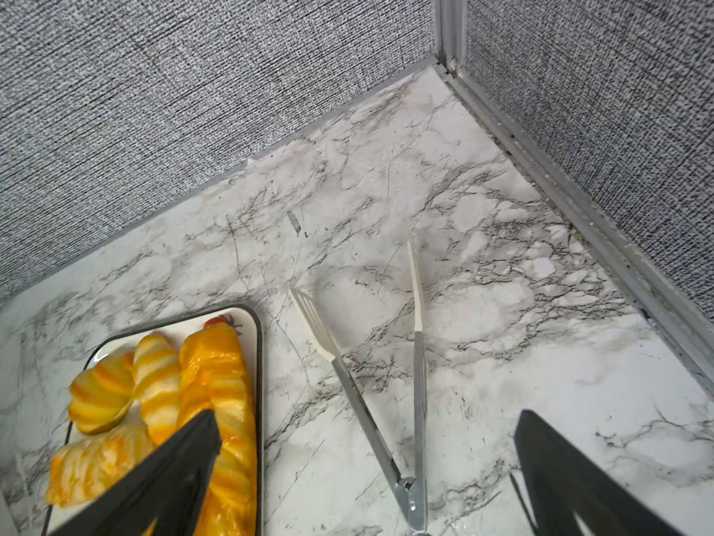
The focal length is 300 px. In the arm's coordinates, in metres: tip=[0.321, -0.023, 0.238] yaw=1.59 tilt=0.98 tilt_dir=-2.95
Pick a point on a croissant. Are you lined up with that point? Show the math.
Croissant: at (157, 362)
Where the gripper would land if it went straight down: (435, 433)
Offset right in the picture ≈ -0.318 m
Offset up in the picture ≈ 0.065 m
Picture right, in the arm's axes = (cos(yaw), sin(yaw)) = (cos(1.59), sin(1.59)) = (-0.019, 1.000)
Picture up, in the arm's axes = (-sin(yaw), cos(yaw)) = (-1.000, -0.019)
Move = offset right × picture right + offset up × picture up = -0.318 × (-0.019, 1.000) + 0.065 × (-1.000, -0.019) = (-0.059, -0.319) m
Target = tip + move = (0.321, -0.023) + (-0.059, -0.319) = (0.262, -0.342) m
Length of the move = √((-0.059)² + (-0.319)²) = 0.324 m
Lined up (within 0.02 m)? 0.324 ≥ 0.02, so no
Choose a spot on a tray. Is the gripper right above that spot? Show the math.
Tray: at (178, 328)
Where the gripper would land if it went straight down: (435, 433)
Offset right in the picture ≈ -0.326 m
Offset up in the picture ≈ 0.110 m
Picture right, in the arm's axes = (cos(yaw), sin(yaw)) = (cos(1.59), sin(1.59)) = (-0.019, 1.000)
Picture up, in the arm's axes = (-sin(yaw), cos(yaw)) = (-1.000, -0.019)
Move = offset right × picture right + offset up × picture up = -0.326 × (-0.019, 1.000) + 0.110 × (-1.000, -0.019) = (-0.104, -0.328) m
Target = tip + move = (0.321, -0.023) + (-0.104, -0.328) = (0.217, -0.351) m
Length of the move = √((-0.104)² + (-0.328)²) = 0.344 m
Lined up (within 0.02 m)? 0.344 ≥ 0.02, so no
